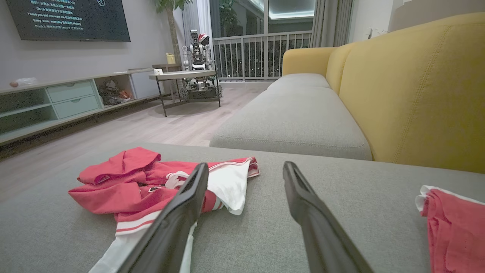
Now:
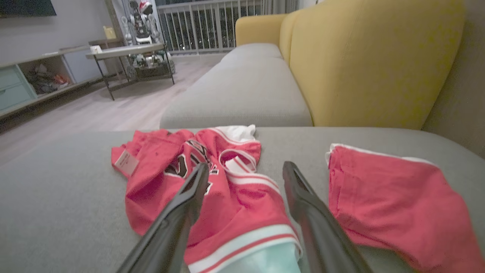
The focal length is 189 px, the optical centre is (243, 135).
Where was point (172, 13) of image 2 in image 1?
[226, 45]
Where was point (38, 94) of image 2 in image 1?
[105, 105]
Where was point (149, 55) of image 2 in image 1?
[201, 80]
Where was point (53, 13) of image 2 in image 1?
[128, 40]
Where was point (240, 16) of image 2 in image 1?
[287, 48]
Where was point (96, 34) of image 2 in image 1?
[159, 59]
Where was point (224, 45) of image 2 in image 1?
[269, 74]
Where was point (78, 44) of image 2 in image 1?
[143, 66]
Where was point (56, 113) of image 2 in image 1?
[116, 122]
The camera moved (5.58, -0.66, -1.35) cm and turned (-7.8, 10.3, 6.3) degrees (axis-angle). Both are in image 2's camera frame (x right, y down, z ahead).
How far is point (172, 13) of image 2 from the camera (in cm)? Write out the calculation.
Same point in image 1: (226, 45)
Lens distortion: small
With the camera's turn undone = (226, 45) rotated by (7.8, -10.3, -6.3) degrees = (175, 11)
Disparity in x = 175 - 172 = 3 px, too small to triangulate
Depth by eye ≈ 304.6 cm
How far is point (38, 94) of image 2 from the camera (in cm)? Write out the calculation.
Same point in image 1: (105, 105)
Lens distortion: too large to triangulate
Depth by eye ≈ 171.9 cm
